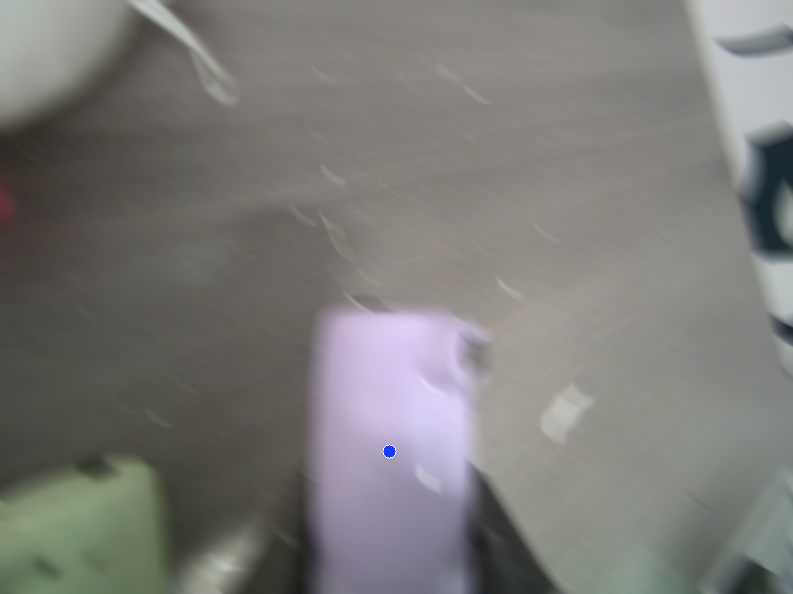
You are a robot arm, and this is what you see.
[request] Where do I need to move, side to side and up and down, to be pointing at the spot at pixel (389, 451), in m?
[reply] 0.001 m to the right, 0.032 m up.
